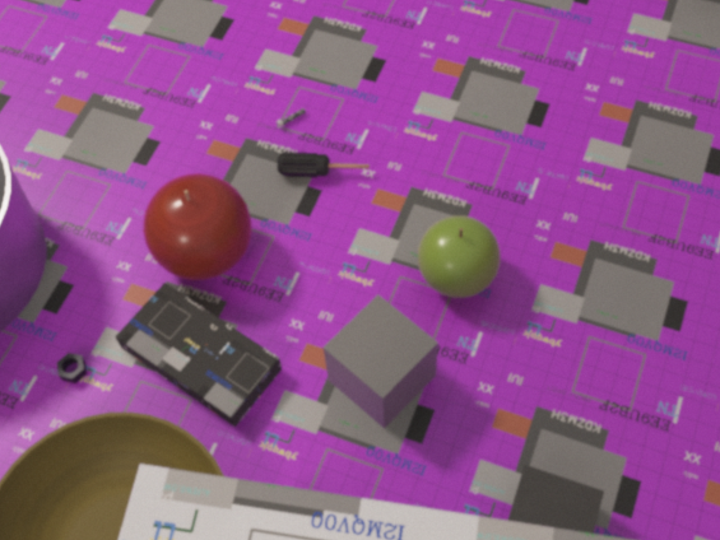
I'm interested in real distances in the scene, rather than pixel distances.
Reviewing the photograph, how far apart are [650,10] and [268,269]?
0.433m

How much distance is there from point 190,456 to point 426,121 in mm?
357

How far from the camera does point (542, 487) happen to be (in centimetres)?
67.1

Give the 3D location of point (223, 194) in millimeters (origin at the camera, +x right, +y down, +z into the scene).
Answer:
(-103, -57, 756)

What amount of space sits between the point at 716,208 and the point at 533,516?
31.4 cm

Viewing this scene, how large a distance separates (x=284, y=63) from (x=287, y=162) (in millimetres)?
128

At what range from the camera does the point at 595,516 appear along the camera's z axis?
0.660m

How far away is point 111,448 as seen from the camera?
711 millimetres

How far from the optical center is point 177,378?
73.4 centimetres

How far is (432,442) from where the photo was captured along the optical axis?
724mm

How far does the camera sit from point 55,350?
773 millimetres

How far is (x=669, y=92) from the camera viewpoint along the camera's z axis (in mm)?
876

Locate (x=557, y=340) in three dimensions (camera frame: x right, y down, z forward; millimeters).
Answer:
(149, 53, 761)

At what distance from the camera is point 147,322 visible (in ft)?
2.486

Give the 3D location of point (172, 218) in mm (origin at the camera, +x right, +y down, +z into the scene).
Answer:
(-138, -38, 742)

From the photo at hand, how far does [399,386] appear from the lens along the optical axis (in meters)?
0.695
